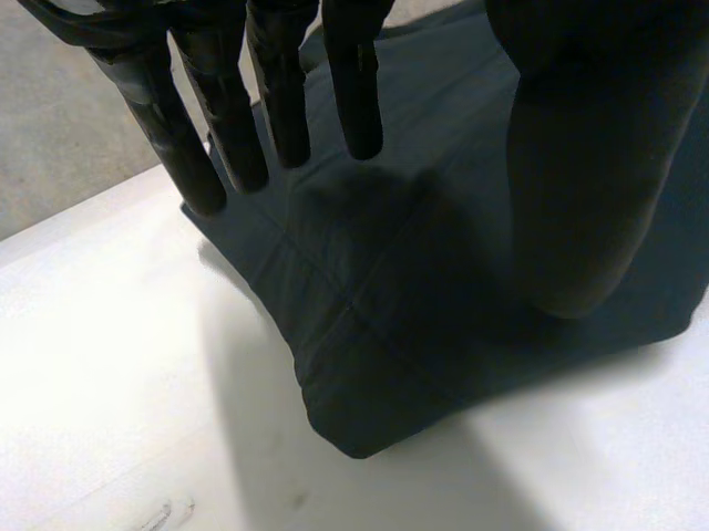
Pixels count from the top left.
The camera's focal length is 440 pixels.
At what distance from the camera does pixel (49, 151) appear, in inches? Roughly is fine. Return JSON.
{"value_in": 22}
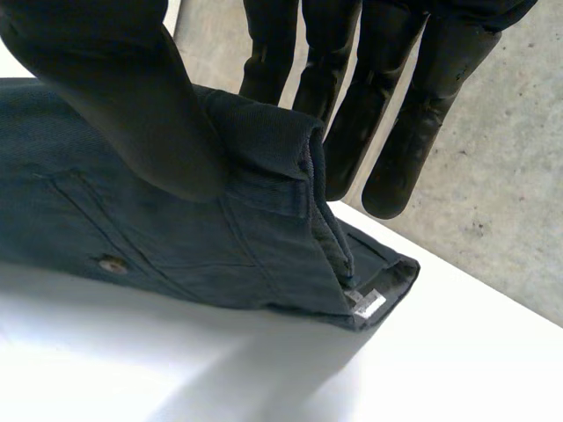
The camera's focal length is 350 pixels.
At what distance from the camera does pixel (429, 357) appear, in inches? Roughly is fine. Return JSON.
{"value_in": 13}
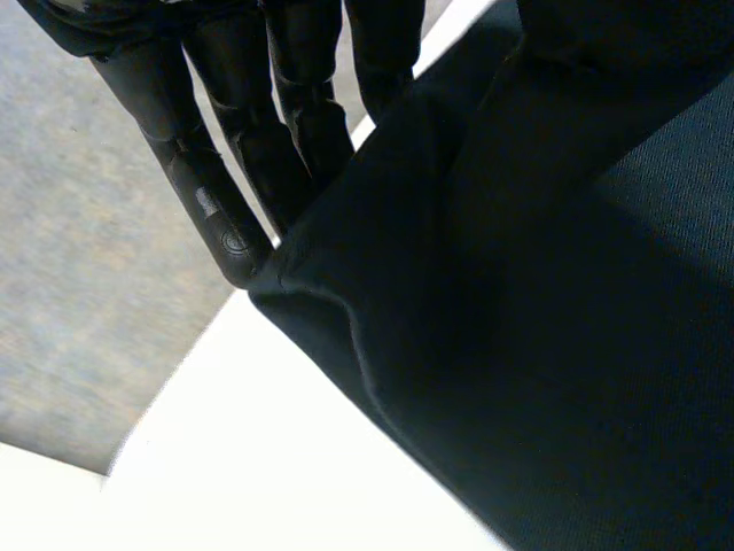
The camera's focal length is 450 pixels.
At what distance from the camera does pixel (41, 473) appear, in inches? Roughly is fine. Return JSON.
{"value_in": 21}
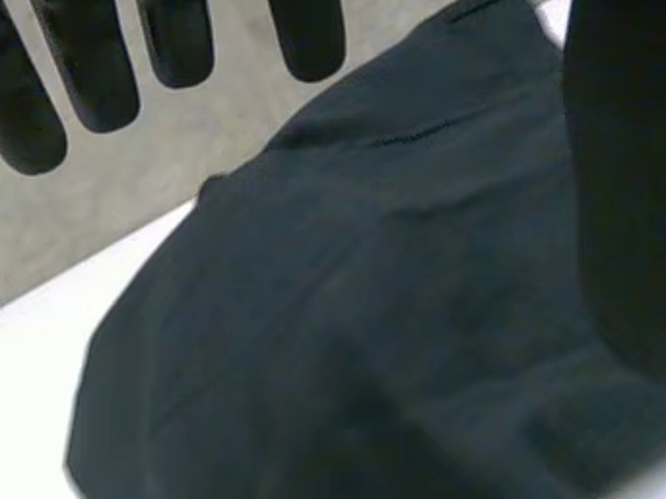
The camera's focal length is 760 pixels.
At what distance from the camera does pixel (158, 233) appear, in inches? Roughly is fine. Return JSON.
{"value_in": 28}
